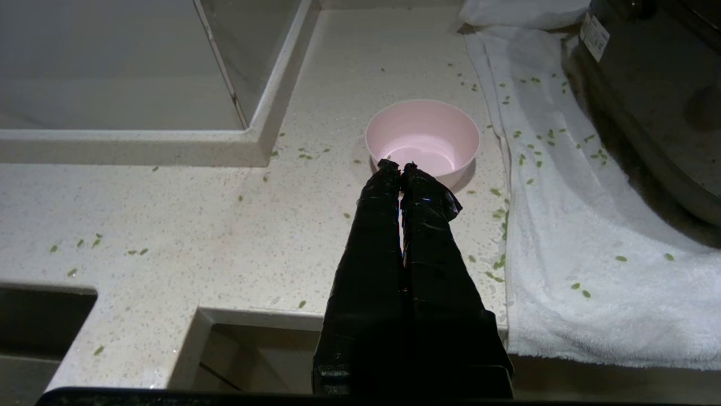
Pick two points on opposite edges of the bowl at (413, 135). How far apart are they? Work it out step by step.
Real size ≈ 11.1 cm
Endpoints: (368, 123), (477, 154)
Size in the image = √((477 - 368)² + (154 - 123)²) = 113 px
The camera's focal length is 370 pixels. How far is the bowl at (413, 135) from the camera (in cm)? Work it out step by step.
Distance from the camera = focal length × real size / size in the image = 370 × 11.1 / 113 = 36.3 cm
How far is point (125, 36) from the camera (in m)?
0.274
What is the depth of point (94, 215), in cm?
36.5
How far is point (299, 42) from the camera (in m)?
0.478
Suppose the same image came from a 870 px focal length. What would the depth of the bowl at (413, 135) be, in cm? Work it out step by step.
Distance from the camera = focal length × real size / size in the image = 870 × 11.1 / 113 = 85.5 cm
